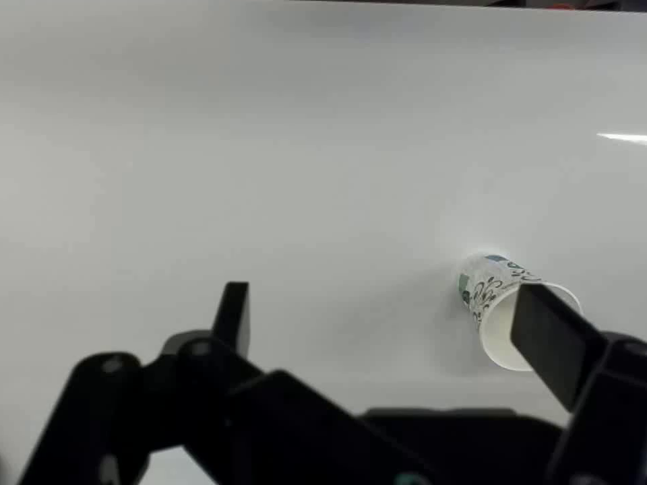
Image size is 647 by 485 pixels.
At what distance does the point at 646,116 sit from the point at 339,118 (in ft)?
0.887

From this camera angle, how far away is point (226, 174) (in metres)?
0.456

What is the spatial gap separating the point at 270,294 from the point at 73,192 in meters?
0.214

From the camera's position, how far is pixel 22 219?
461 millimetres

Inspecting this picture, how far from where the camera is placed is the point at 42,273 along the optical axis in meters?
0.481

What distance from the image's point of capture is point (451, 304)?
517mm

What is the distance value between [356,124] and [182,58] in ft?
0.532

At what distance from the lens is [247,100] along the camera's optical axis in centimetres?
43.5

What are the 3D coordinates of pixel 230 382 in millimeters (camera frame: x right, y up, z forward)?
(-19, -28, 98)

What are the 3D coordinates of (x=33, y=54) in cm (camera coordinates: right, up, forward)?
(-25.1, 16.3, 41.1)

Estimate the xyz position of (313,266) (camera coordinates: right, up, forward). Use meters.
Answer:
(-0.010, -0.024, 0.493)

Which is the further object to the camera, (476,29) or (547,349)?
(476,29)

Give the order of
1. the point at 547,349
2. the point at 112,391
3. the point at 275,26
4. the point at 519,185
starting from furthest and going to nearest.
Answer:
the point at 519,185, the point at 275,26, the point at 547,349, the point at 112,391

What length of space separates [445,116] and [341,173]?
4.12 inches

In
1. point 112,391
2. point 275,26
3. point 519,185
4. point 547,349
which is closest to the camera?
point 112,391

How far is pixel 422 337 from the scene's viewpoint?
0.530m

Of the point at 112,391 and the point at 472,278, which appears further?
the point at 472,278

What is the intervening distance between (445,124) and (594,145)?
0.136 m

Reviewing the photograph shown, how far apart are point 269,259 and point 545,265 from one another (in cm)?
27.1

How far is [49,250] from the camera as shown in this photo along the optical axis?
473 millimetres

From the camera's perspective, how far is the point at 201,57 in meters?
0.420

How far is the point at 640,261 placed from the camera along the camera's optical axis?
19.93 inches

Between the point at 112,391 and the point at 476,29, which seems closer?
the point at 112,391
